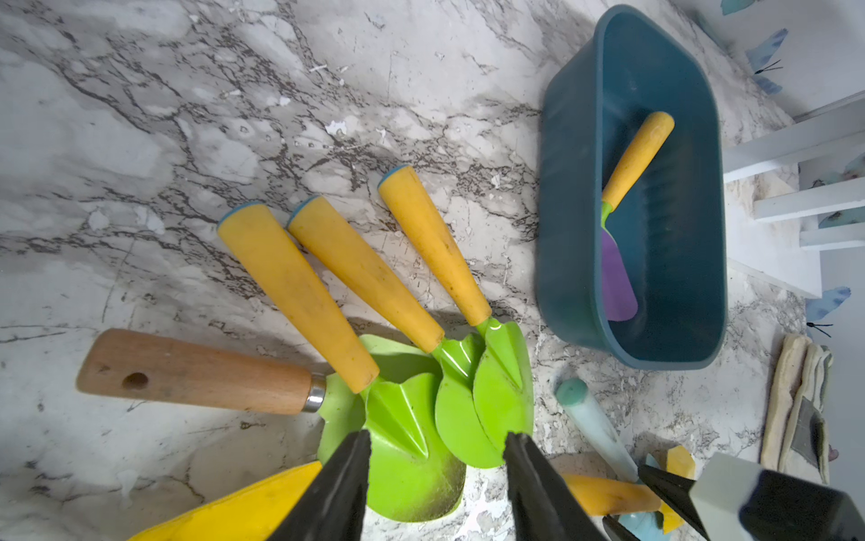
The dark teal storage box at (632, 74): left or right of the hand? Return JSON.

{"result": "right"}

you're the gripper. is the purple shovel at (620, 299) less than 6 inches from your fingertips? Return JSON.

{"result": false}

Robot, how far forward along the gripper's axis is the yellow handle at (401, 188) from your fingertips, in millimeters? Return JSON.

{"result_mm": 116}

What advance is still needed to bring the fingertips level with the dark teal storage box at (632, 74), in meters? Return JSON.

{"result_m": 0.254}

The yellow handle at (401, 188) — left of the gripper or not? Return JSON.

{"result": true}

